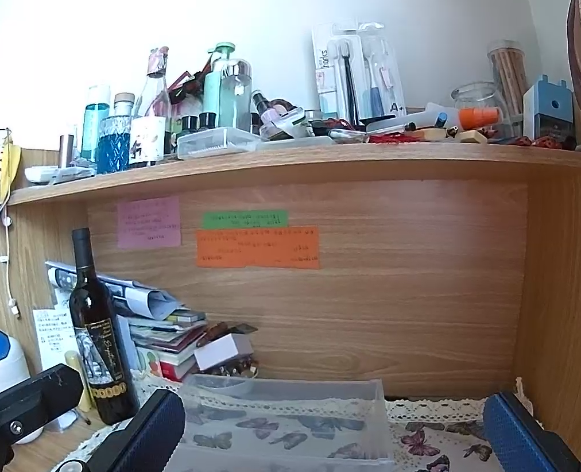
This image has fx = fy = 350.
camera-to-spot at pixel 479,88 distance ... 36 cm
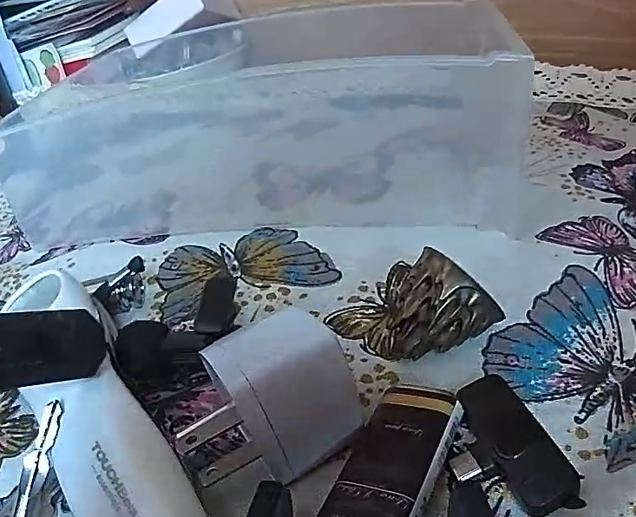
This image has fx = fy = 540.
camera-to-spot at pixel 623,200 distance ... 22 cm
